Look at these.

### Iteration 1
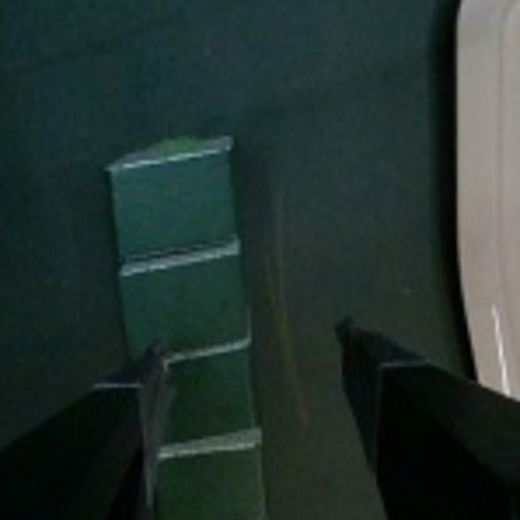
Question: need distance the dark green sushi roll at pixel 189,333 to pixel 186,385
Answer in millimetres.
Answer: 13 mm

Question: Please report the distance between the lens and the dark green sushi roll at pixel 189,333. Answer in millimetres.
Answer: 169 mm

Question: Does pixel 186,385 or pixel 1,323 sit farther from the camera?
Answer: pixel 1,323

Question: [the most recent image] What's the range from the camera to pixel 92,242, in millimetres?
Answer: 193 mm


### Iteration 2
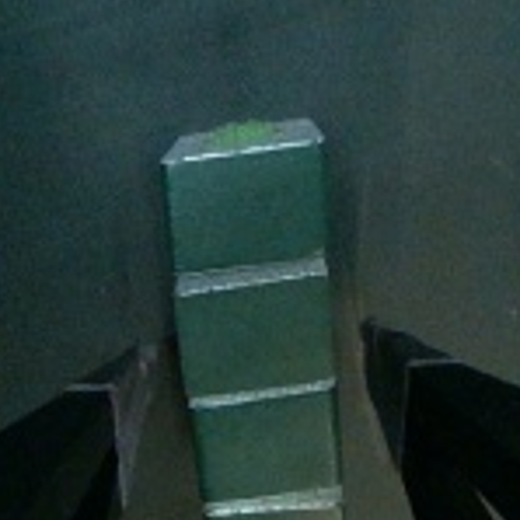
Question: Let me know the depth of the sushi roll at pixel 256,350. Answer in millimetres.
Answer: 137 mm

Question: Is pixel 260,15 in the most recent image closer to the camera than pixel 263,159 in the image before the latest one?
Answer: yes

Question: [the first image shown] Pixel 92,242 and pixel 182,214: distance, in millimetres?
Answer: 46 mm

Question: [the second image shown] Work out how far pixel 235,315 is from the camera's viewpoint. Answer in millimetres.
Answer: 136 mm

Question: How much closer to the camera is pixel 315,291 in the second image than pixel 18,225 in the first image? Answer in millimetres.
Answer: 56 mm

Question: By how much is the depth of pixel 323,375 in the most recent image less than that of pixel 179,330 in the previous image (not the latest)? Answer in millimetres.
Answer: 30 mm

